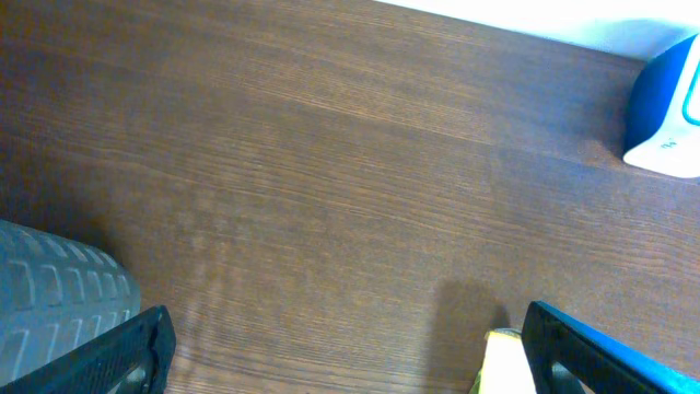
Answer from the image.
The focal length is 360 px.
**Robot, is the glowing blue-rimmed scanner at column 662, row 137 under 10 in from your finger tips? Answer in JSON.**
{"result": false}

